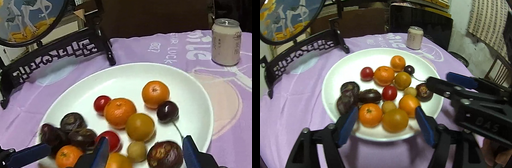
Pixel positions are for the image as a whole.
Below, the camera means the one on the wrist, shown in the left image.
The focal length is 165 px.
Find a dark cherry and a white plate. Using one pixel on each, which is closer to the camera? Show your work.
Dark cherry: pixel (167, 111), depth ~ 21.2 cm
White plate: pixel (192, 94), depth ~ 23.4 cm
Depths: 21.2 < 23.4
Closer to the camera: dark cherry
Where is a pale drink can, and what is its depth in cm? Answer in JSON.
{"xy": [226, 41], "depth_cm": 28.1}
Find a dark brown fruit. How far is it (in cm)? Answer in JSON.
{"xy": [165, 157], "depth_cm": 16.0}
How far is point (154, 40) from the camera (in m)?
0.47
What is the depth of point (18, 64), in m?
0.38
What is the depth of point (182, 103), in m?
0.24
